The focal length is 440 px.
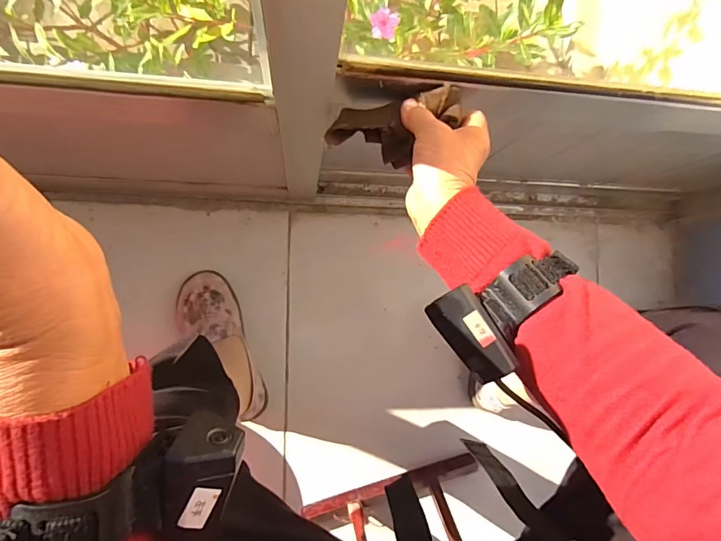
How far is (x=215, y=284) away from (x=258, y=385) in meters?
0.177

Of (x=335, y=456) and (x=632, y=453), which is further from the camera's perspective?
(x=335, y=456)

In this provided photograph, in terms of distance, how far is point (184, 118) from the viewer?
544 mm

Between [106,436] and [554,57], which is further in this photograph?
[554,57]

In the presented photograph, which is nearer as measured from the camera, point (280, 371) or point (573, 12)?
point (280, 371)

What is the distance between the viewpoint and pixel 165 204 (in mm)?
752

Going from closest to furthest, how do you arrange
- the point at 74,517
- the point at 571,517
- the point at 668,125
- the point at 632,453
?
1. the point at 74,517
2. the point at 632,453
3. the point at 571,517
4. the point at 668,125

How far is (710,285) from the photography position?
0.779 meters

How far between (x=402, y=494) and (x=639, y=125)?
2.240 ft

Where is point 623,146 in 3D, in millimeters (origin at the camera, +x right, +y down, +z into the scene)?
(456, -214, 745)

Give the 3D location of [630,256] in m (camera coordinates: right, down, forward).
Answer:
(0.542, -0.027, 0.864)

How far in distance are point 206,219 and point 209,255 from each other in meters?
0.062

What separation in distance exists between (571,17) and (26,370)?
52.44 inches

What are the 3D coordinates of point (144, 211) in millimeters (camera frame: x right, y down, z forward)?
(-361, -99, 748)

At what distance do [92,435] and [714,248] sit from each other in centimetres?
93.5

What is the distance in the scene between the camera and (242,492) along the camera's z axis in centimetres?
39.0

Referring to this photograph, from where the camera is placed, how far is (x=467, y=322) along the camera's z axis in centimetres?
30.3

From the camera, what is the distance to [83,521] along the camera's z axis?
178mm

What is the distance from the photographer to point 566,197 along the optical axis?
84.3 cm

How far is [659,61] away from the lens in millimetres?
925

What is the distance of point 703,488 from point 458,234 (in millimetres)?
203

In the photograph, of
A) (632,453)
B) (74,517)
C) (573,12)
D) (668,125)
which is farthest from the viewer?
(573,12)

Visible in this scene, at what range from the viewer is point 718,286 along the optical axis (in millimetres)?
767
